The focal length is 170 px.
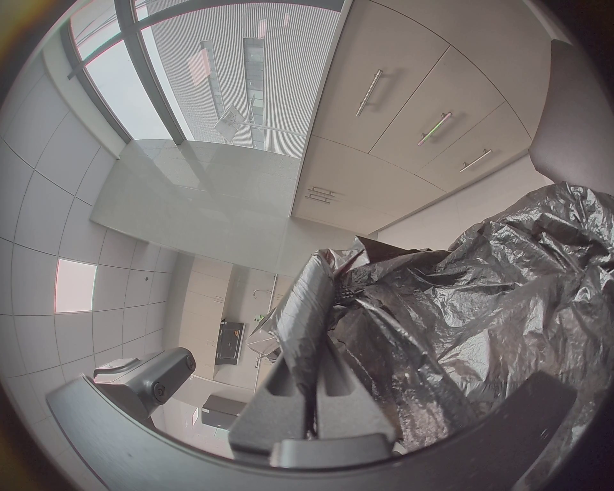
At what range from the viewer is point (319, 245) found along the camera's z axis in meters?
1.245

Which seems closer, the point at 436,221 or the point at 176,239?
the point at 436,221

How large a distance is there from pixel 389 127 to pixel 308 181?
460mm

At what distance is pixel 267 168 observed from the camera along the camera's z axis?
1.282 meters

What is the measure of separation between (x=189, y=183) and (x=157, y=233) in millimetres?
466

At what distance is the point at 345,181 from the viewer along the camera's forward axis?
0.740m

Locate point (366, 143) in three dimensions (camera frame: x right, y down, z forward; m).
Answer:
(0.209, -0.358, 0.497)

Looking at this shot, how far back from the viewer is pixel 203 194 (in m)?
1.119

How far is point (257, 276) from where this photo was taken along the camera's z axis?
2.641m

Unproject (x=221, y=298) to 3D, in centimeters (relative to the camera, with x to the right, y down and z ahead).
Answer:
(-130.5, 80.4, 229.2)

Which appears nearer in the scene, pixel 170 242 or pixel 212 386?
pixel 170 242

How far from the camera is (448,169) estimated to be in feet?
1.575

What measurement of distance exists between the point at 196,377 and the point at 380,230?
3500 mm

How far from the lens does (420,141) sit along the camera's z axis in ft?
1.359

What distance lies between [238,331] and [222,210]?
6.851 ft

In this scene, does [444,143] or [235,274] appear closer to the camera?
[444,143]

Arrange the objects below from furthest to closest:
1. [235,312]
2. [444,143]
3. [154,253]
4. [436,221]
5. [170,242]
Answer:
[235,312]
[154,253]
[170,242]
[436,221]
[444,143]

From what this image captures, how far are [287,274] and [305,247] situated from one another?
0.766ft

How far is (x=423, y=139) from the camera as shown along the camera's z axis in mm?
395

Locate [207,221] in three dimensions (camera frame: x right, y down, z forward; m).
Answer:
(-0.727, -0.183, 1.090)

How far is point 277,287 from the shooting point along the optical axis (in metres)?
2.503

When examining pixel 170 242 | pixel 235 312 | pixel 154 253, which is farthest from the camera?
pixel 235 312

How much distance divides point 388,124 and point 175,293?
322.6 centimetres
